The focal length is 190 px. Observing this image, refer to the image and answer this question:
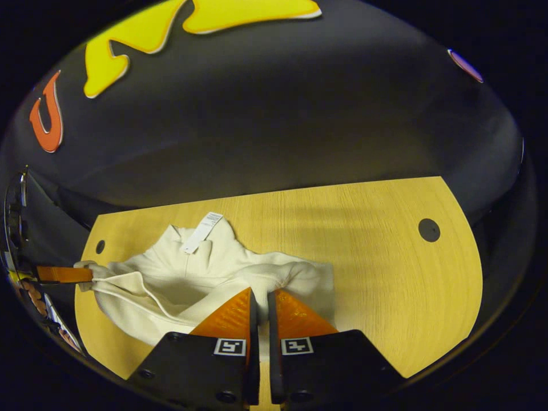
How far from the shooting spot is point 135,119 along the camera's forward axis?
0.208 m

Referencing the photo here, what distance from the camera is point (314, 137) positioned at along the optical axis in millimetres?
276

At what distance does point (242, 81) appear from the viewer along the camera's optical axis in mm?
188

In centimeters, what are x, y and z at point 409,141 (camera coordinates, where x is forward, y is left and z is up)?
(26.2, -26.3, 14.1)

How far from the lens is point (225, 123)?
0.804 ft

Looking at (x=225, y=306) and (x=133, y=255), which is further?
(x=133, y=255)

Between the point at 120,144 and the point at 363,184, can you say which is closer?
the point at 120,144

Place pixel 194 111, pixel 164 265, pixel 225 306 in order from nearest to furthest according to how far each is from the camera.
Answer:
pixel 225 306 → pixel 194 111 → pixel 164 265

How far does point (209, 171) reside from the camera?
0.330 m

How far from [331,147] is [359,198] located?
0.455 feet

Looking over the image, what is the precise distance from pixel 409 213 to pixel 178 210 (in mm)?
527

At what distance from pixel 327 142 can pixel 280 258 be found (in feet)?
0.758

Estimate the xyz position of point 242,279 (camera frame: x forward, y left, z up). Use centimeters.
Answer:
(13.0, 2.4, -6.6)

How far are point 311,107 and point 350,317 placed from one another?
355mm

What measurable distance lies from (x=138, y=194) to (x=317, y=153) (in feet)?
1.442

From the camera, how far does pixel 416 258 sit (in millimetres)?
244

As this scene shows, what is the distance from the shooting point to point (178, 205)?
0.419 metres

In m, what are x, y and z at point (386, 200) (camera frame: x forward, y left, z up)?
(0.337, -0.240, 0.013)

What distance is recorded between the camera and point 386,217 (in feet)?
1.022

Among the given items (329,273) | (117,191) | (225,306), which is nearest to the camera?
(225,306)

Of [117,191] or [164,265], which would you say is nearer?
[164,265]

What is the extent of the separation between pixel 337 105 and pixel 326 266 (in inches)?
10.96

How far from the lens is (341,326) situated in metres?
0.204
